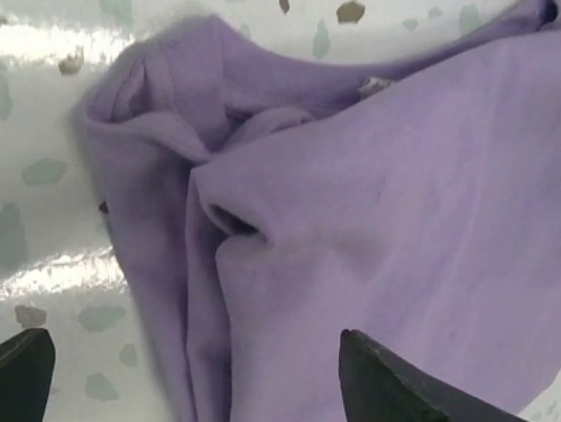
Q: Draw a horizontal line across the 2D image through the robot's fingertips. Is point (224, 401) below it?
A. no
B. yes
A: B. yes
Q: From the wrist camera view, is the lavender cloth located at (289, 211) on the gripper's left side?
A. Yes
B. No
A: B. No
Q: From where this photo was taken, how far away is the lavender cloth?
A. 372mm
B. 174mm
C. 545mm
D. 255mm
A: B. 174mm
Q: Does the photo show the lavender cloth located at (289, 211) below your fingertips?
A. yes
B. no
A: B. no
